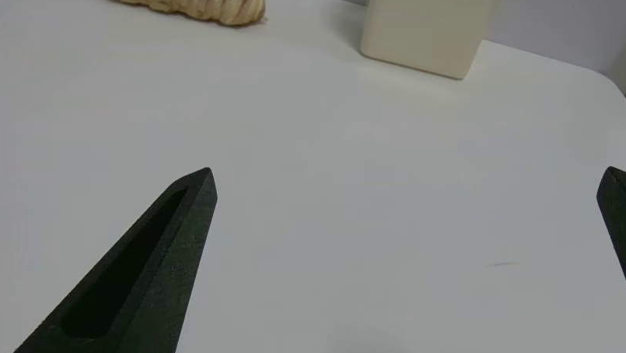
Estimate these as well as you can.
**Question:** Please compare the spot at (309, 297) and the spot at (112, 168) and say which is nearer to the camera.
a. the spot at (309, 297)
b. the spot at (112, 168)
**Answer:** a.

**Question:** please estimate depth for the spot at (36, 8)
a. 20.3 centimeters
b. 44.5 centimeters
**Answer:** b.

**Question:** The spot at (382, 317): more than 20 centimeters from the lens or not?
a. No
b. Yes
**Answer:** b.

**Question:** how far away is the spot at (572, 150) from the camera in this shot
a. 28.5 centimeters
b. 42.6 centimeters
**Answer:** b.

